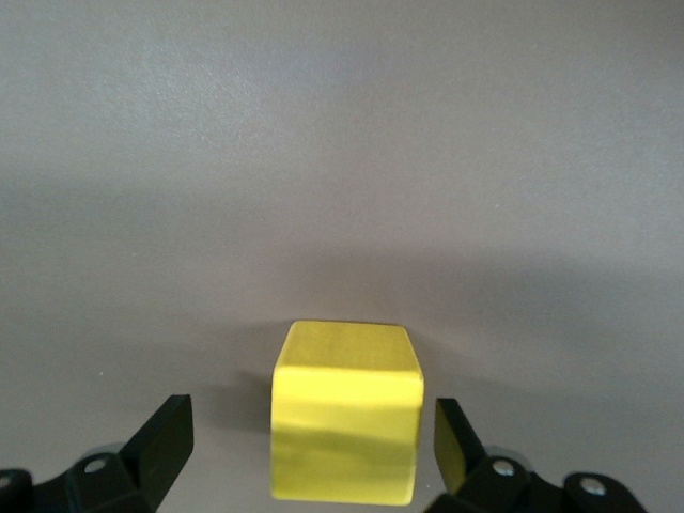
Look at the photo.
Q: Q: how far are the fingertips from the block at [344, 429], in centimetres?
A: 3.1 centimetres
